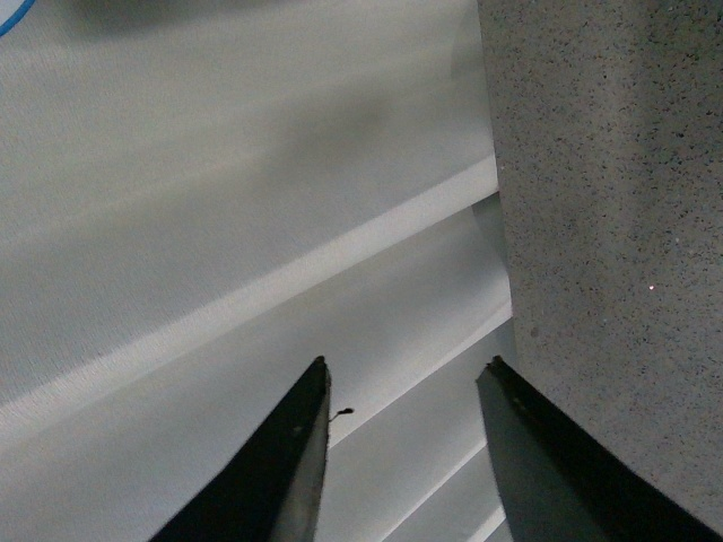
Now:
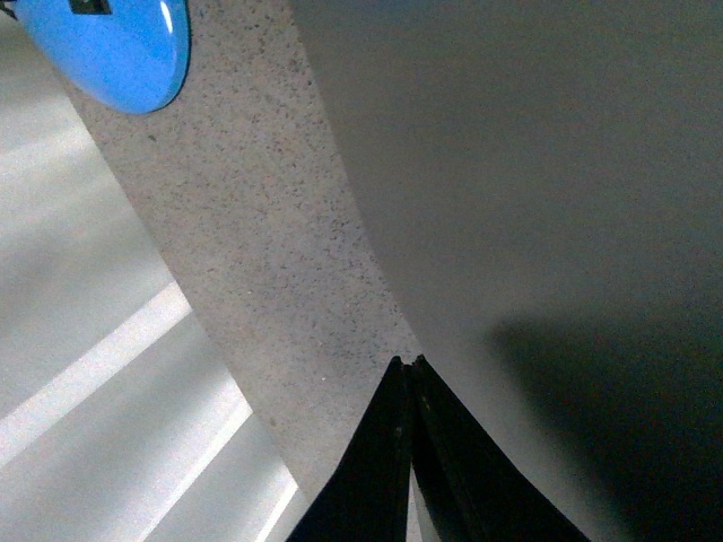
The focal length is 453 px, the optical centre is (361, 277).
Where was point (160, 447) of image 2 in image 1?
[436, 316]
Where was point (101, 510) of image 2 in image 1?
[382, 351]
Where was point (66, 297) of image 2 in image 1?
[411, 138]
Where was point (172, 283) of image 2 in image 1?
[490, 155]
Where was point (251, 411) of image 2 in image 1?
[511, 315]
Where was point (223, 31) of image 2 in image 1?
out of view
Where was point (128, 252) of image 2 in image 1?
[466, 111]
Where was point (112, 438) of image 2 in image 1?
[404, 290]
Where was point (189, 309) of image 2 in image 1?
[496, 189]
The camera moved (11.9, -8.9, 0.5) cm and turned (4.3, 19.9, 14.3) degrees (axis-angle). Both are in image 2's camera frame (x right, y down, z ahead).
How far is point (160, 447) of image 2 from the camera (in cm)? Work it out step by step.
In image 1: (436, 316)
Lens distortion: small
With the camera's turn undone = (436, 316) rotated by (-4.3, -19.9, -14.3) degrees = (290, 350)
Parallax in x = 290 − 160 = 130 px
Pixels from centre = 290 − 361 = -71 px
Depth = (focal length × move right − pixels from centre × move ahead) / parallax = (453 × 11.9 − (-71) × 0.5) / 130 = (5390.7 − (-35.5)) / 130 = 5426.2 / 130 = 41.7 cm
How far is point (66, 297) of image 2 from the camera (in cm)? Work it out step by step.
In image 1: (411, 138)
Lens distortion: small
With the camera's turn undone = (411, 138) rotated by (-4.3, -19.9, -14.3) degrees = (221, 182)
Parallax in x = 221 − 66 = 155 px
Pixels from centre = 221 − 361 = -140 px
Depth = (focal length × move right − pixels from centre × move ahead) / parallax = (453 × 11.9 − (-140) × 0.5) / 155 = (5390.7 − (-70)) / 155 = 5460.7 / 155 = 35.2 cm
